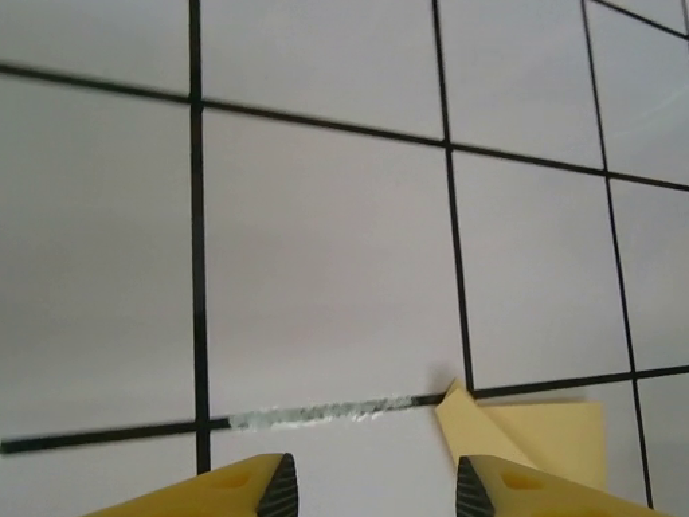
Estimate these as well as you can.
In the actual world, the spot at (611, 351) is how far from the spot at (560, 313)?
approx 3.7 centimetres
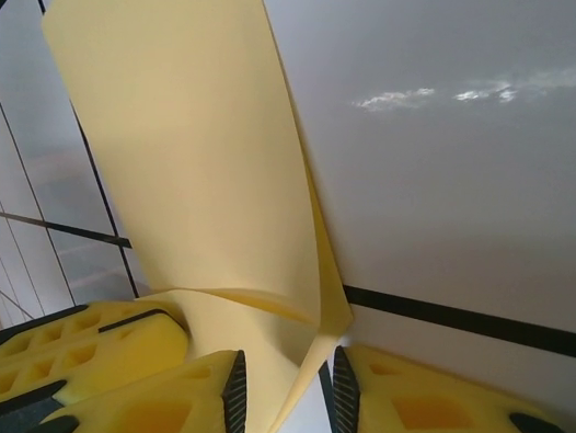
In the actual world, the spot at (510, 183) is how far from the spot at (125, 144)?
approx 11.3 centimetres
